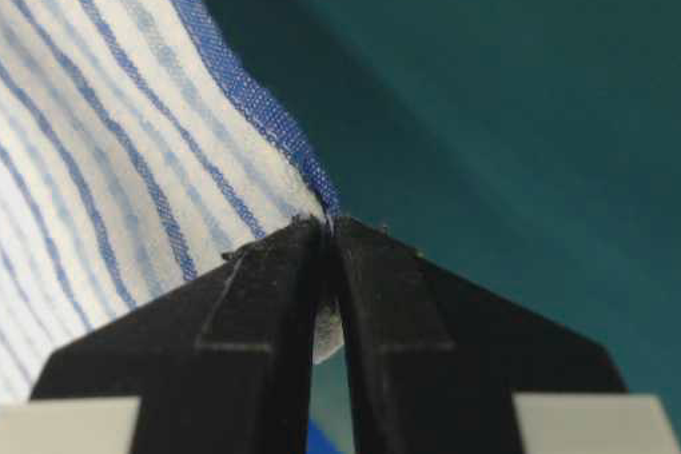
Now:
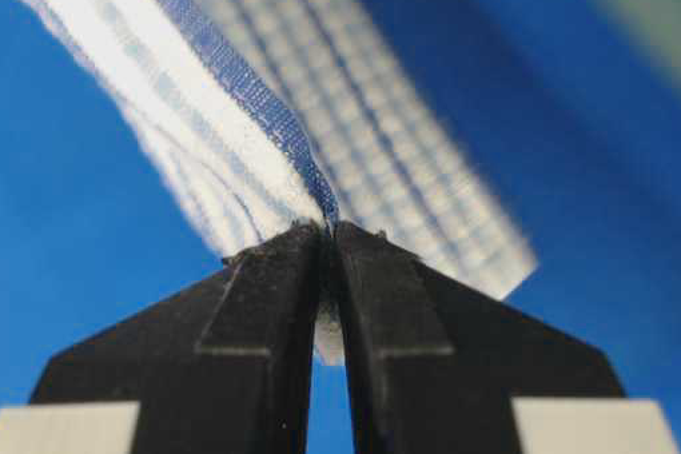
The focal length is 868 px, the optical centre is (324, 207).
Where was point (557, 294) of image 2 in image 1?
out of view
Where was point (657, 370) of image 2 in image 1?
out of view
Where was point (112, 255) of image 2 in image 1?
out of view
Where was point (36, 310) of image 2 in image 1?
out of view
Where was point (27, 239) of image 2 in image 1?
out of view
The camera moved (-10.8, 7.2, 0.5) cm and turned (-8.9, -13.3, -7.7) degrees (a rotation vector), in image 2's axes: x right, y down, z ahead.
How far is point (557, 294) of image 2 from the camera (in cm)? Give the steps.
Match in image 1: out of view, so can't triangulate
Depth ≈ 35.5 cm
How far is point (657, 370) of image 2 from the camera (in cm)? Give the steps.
Match in image 1: out of view, so can't triangulate
Depth ≈ 34.6 cm
